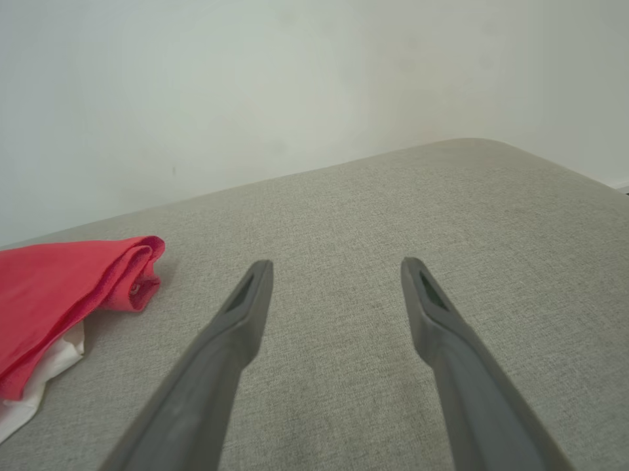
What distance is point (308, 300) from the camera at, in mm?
It's roughly 209 millimetres from the lens.
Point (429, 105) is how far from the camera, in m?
It's about 0.576 metres away.
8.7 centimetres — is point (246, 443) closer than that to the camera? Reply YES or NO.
NO.
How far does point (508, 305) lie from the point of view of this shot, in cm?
Maybe 17.5 centimetres.
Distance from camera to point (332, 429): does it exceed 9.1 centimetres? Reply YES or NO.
YES.
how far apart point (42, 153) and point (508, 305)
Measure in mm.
Around 674 millimetres.
